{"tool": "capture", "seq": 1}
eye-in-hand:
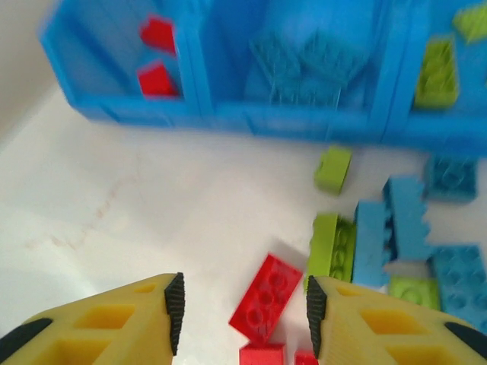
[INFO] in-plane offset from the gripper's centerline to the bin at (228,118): Left 1.5 cm and up 0.5 cm
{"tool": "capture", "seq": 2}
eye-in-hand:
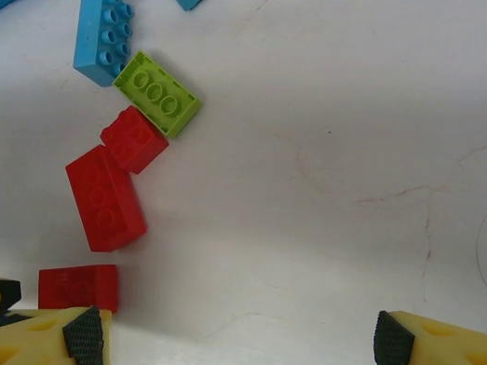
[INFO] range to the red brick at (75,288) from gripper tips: 17.1 cm
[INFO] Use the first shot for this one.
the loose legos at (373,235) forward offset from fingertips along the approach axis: 11.1 cm
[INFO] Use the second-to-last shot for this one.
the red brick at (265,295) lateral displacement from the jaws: Right 1.6 cm
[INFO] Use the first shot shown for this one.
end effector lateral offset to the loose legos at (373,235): Right 9.5 cm
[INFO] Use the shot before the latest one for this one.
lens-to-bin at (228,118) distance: 26.0 cm
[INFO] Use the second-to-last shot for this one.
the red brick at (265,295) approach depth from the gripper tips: 10.0 cm
